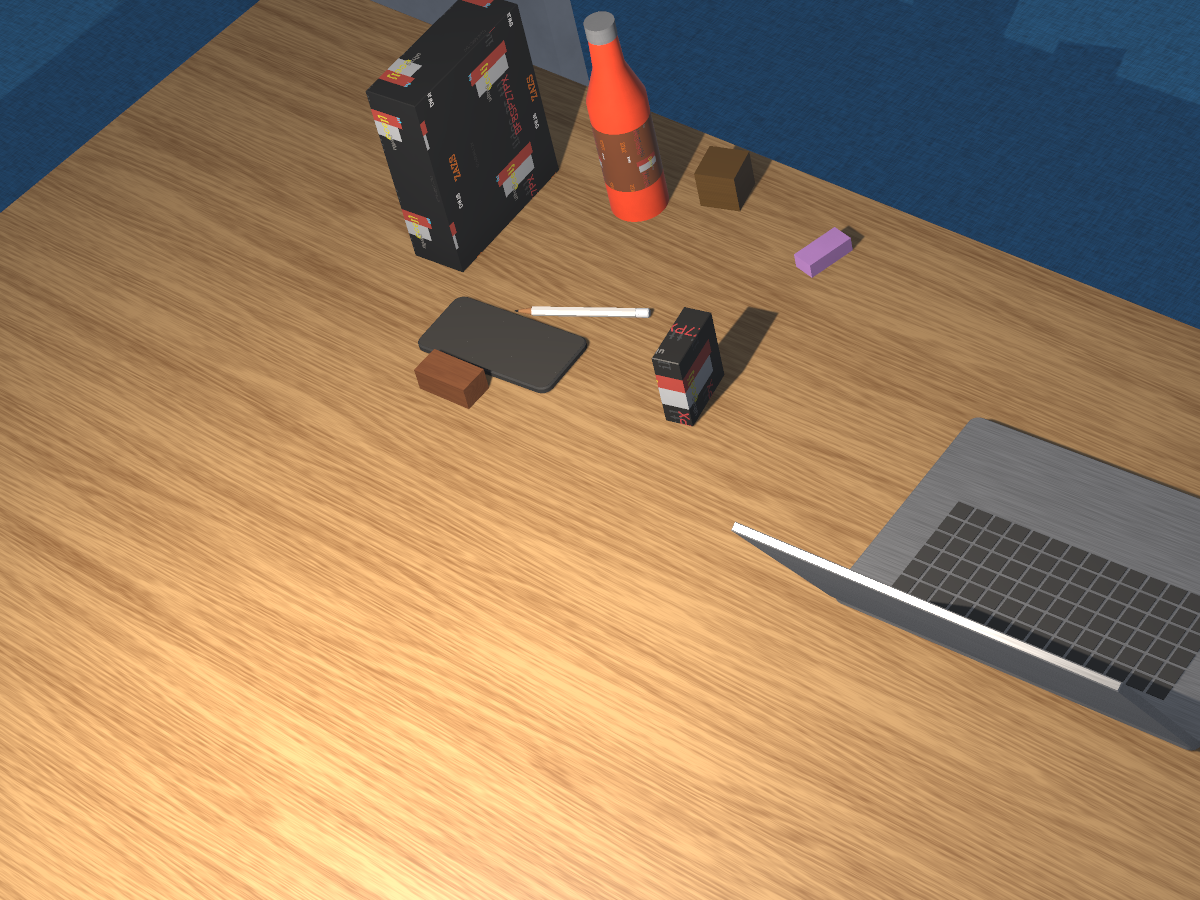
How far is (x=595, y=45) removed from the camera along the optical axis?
2771 millimetres

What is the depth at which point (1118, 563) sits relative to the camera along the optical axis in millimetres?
2476

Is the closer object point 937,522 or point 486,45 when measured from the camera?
point 937,522

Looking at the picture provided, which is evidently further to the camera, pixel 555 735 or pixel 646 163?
pixel 646 163

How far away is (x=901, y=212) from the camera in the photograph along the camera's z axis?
2848mm

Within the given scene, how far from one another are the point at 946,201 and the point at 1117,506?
1.293 m

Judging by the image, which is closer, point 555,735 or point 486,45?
point 555,735

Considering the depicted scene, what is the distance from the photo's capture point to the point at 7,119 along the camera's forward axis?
4247 millimetres

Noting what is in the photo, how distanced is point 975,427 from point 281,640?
2.141 feet

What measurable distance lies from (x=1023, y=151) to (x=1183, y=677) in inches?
60.37

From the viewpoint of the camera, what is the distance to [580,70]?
3.956 meters

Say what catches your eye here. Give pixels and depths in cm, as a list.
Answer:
- bottle (623,127): 282.2 cm
- phone (504,344): 280.8 cm

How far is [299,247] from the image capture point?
2976 mm

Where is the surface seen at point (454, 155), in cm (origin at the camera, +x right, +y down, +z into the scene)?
(-14.2, -28.7, 282.7)

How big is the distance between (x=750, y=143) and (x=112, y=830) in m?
1.717

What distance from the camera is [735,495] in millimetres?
2627

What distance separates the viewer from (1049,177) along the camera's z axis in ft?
12.319

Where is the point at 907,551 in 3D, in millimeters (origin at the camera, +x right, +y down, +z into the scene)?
(268, 88, 2528)
